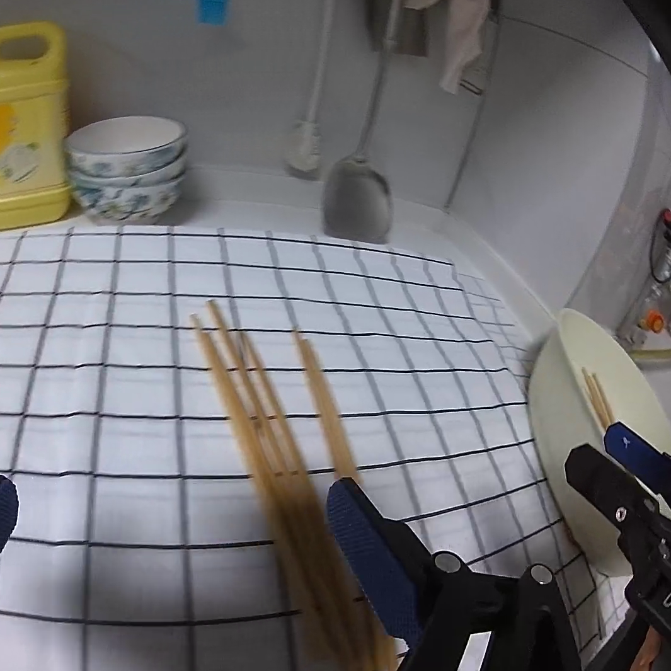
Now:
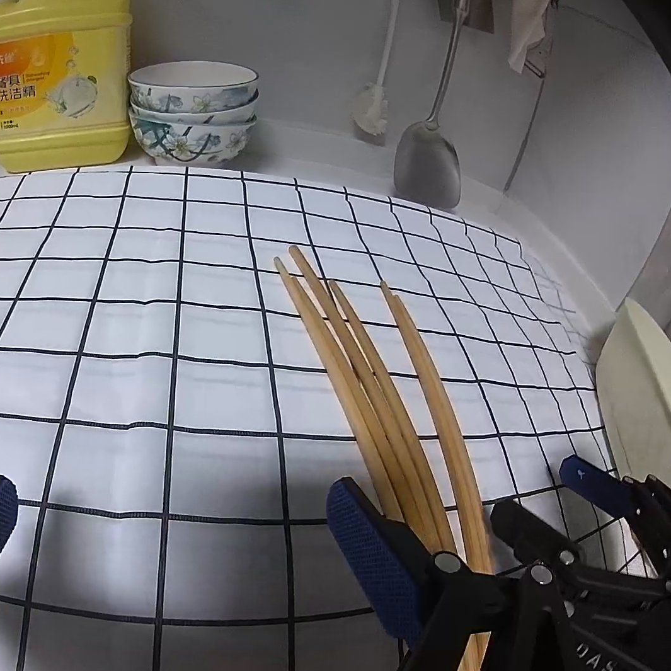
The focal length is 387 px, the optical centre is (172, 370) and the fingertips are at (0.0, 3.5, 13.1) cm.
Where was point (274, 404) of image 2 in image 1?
[180, 451]
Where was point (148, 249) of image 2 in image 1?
[82, 314]
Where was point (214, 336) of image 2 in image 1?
[133, 394]
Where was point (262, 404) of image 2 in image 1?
[171, 452]
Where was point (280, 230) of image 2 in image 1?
[201, 285]
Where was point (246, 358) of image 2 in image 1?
[159, 412]
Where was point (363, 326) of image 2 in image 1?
[268, 373]
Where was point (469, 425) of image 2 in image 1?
[370, 456]
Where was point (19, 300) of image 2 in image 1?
out of view
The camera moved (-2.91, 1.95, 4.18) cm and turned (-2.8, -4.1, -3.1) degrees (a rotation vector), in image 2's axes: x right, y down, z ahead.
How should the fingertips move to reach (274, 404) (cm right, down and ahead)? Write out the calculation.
In image 1: (180, 451)
Lens distortion: small
Corrected for the turn = (180, 451) rotated by (2.8, 4.1, 3.1) degrees = (204, 433)
Disparity in x = 204 - 274 = -70 px
Pixels from centre = 204 - 172 = 32 px
Depth = (focal length * move right - pixels from centre * move ahead) / disparity = (387 * (-2.91) - 32 * 4.18) / (-70) = (-1126.17 - 133.76) / (-70) = -1259.93 / (-70) = 18.0 cm
Right of the camera ~ 4.9 cm
Down from the camera ~ 1.6 cm
Offset = (right, down, depth) - fingertips = (4.9, 1.6, 18.0) - (0.0, 3.5, 13.1) = (4.9, -1.9, 4.9) cm
Between the fingers? no
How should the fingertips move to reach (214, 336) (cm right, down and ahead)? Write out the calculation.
In image 1: (133, 394)
Lens distortion: small
Corrected for the turn = (133, 394) rotated by (2.8, 4.1, 3.1) degrees = (160, 374)
Disparity in x = 160 - 214 = -54 px
Pixels from centre = 160 - 172 = -12 px
Depth = (focal length * move right - pixels from centre * move ahead) / disparity = (387 * (-2.91) - (-12) * 4.18) / (-54) = (-1126.17 - (-50.16)) / (-54) = -1076.01 / (-54) = 19.9 cm
Right of the camera = (x - centre x) * depth / focal length = (214 - 172) * 19.9 / 387 = 2.2 cm
Down from the camera = (y - centre y) * depth / focal length = (336 - 370) * 19.9 / 387 = -1.7 cm
Offset = (right, down, depth) - fingertips = (2.2, -1.7, 19.9) - (0.0, 3.5, 13.1) = (2.2, -5.2, 6.8) cm
Between the fingers? no
